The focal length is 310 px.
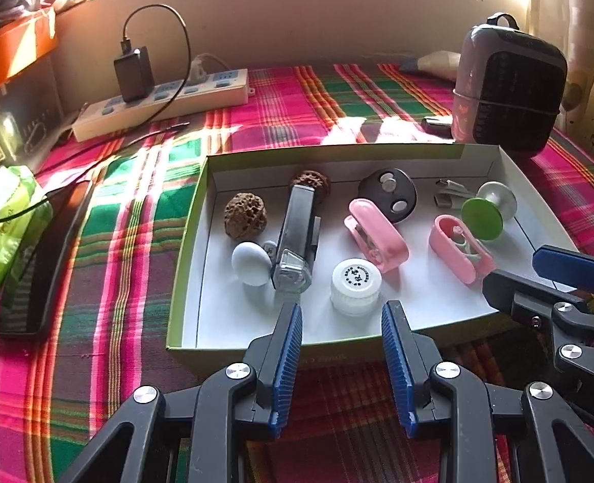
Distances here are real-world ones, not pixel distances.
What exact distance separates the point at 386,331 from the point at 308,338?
6.7 cm

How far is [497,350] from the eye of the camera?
14.5 centimetres

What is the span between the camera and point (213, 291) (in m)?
0.18

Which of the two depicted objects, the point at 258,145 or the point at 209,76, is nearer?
the point at 258,145

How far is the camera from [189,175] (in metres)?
0.26

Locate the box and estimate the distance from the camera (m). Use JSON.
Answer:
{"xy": [191, 236], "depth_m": 0.176}

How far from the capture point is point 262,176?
23.3cm

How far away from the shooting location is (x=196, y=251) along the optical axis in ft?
0.60

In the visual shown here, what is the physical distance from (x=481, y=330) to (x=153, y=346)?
17.9 cm

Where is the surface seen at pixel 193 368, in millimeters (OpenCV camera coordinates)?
(-52, 62, 140)

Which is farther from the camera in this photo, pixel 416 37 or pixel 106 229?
pixel 416 37

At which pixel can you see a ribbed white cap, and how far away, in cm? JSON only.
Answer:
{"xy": [355, 287], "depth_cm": 15.9}

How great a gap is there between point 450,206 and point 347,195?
7.9 centimetres

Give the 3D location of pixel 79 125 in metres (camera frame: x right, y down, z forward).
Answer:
(-0.303, -0.150, 0.332)

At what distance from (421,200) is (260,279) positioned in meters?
0.14

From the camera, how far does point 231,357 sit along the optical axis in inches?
5.05

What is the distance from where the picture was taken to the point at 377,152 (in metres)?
0.22

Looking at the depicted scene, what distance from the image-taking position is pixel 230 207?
0.19 meters
